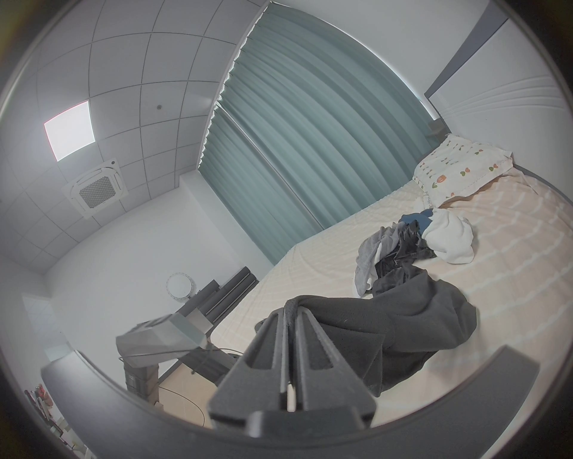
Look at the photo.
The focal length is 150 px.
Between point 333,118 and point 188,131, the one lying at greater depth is point 188,131.
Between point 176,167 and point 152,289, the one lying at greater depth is point 176,167.
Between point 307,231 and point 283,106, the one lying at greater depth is point 307,231.
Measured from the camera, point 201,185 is 3.08 metres away.
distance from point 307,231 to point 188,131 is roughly 2.59 metres
